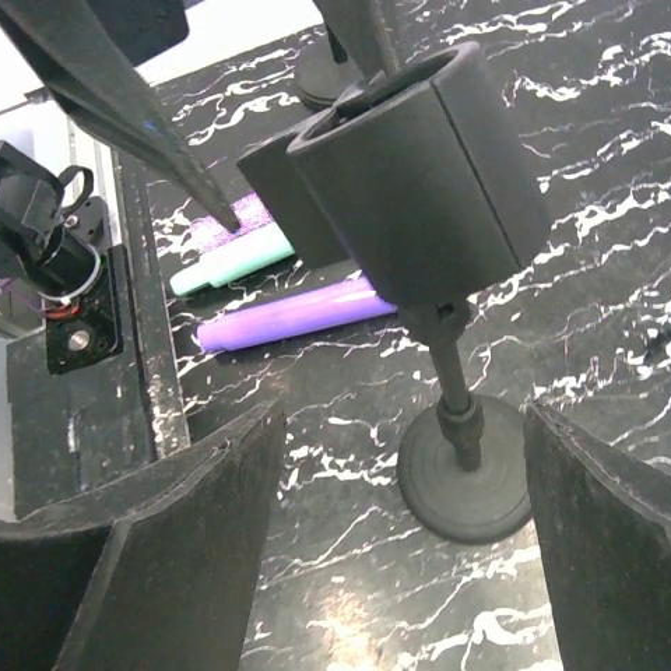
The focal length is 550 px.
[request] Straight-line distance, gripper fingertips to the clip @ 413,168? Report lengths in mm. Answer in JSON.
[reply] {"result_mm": 72}
